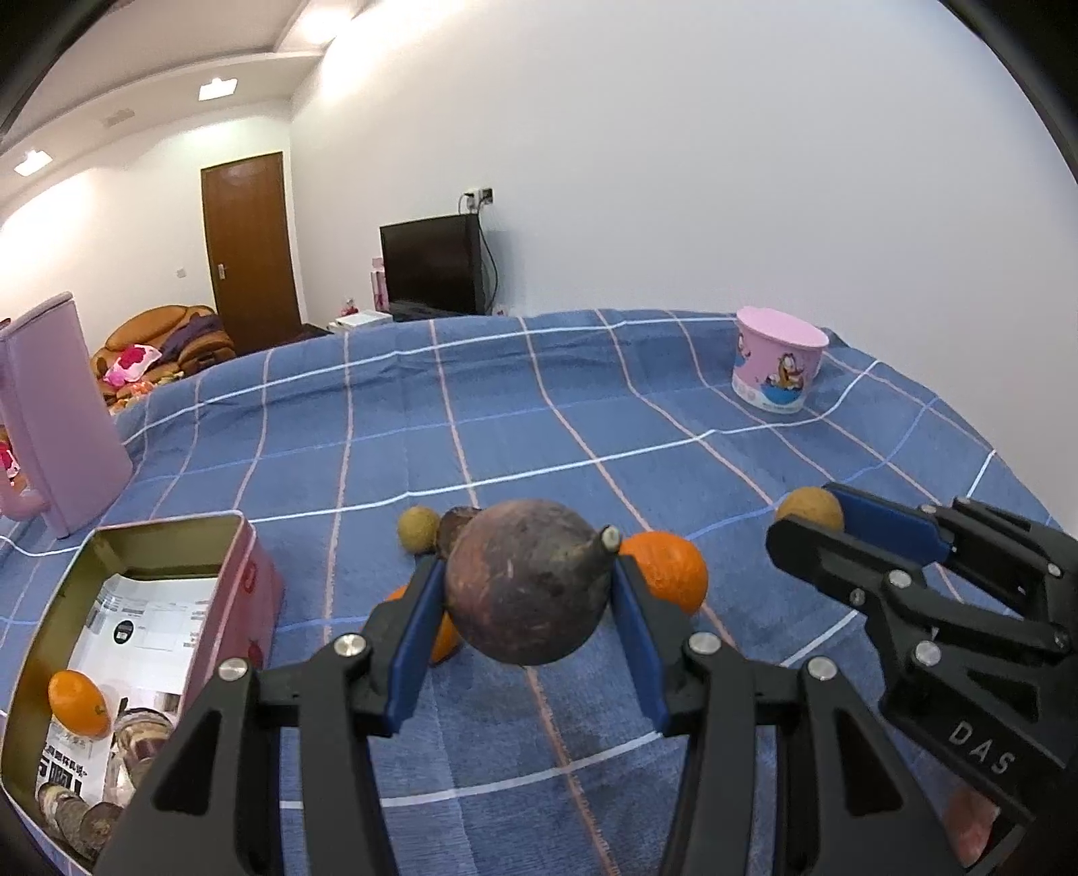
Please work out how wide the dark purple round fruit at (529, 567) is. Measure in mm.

around 44 millimetres

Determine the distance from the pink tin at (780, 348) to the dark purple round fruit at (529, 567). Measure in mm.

around 344 millimetres

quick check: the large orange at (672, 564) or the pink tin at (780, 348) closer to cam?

the large orange

